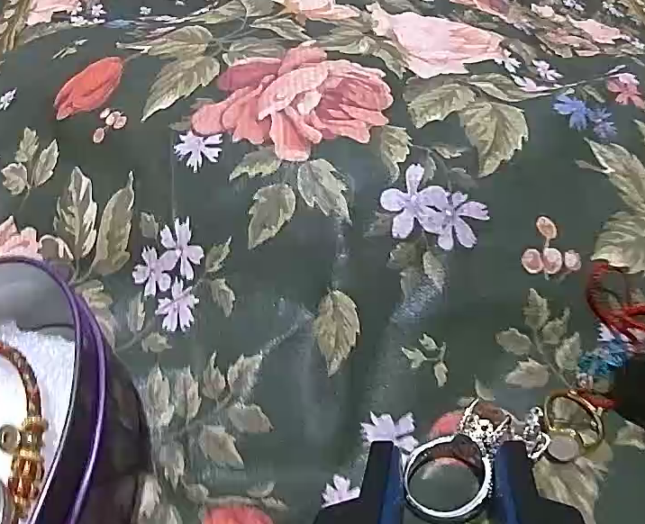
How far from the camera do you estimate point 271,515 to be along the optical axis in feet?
0.376

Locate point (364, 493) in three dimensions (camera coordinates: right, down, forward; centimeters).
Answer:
(0.7, 4.3, 9.6)

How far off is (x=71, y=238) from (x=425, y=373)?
111 mm

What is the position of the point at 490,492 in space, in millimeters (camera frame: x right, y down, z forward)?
(37, 53, 115)

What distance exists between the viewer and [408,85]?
0.179 metres

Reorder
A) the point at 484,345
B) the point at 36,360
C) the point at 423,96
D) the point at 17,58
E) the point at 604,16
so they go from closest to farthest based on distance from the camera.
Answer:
the point at 36,360, the point at 484,345, the point at 423,96, the point at 17,58, the point at 604,16

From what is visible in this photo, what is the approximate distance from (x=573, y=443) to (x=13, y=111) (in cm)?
22.7

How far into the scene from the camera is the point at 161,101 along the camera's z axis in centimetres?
17.0

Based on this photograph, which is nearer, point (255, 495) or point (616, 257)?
point (255, 495)

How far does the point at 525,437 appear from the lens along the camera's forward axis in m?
0.127

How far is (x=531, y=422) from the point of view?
0.426ft

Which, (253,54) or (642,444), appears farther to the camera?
(253,54)

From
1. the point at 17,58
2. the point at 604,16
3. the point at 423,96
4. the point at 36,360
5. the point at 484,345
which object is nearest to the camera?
the point at 36,360

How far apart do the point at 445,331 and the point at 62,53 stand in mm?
190

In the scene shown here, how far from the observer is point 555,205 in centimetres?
15.3

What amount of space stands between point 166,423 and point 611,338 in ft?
0.405

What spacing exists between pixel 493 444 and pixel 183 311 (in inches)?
3.41

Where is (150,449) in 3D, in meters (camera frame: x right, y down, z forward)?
(-0.043, 0.043, 0.124)

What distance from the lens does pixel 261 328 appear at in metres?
0.139

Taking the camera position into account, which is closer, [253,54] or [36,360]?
[36,360]

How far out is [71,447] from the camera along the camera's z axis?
0.300ft

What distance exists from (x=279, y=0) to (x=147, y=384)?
0.162 meters

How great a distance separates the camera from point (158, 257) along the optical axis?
0.492 ft
